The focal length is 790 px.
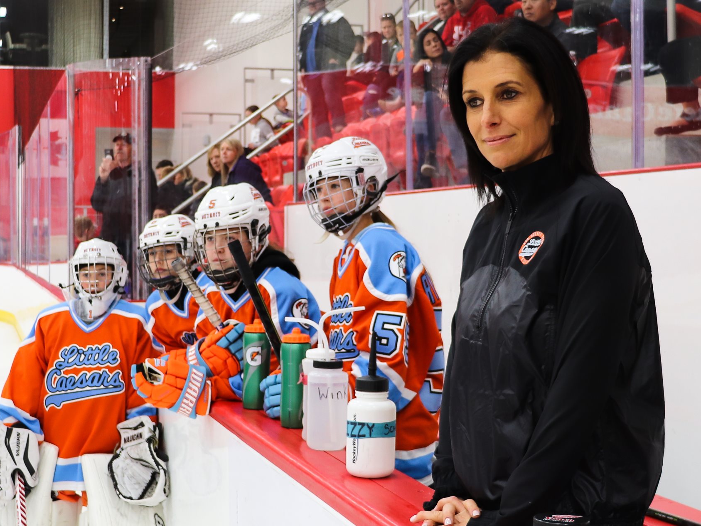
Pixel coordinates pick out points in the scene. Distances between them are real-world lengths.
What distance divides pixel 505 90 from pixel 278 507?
836 millimetres

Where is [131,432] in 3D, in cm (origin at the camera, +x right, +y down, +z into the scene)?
(-61, 47, 221)

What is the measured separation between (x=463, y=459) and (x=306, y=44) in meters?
3.92

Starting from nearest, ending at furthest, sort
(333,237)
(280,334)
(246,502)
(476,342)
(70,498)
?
1. (476,342)
2. (246,502)
3. (280,334)
4. (70,498)
5. (333,237)

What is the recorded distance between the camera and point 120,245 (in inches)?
178

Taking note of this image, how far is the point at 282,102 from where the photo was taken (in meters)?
5.97

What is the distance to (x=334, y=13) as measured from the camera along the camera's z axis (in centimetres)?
416

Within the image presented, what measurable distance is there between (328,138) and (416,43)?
41.1 inches

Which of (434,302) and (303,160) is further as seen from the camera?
(303,160)

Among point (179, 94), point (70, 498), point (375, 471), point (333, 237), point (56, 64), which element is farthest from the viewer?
point (56, 64)

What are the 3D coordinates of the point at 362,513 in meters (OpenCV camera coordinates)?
(0.02, 0.33, 1.04)

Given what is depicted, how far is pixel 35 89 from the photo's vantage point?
24.2 feet

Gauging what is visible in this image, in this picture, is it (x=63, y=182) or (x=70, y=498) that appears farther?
(x=63, y=182)

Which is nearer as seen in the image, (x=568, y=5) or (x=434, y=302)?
(x=434, y=302)

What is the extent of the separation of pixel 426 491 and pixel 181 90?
4.09 meters

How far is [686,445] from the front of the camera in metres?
1.99

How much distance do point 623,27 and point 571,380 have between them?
71.7 inches

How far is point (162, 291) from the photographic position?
107 inches

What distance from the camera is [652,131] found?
219 centimetres

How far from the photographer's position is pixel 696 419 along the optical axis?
196 cm

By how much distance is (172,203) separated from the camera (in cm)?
466

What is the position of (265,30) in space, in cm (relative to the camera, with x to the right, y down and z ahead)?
(-55, -151, 515)

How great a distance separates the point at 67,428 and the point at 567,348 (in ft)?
6.23
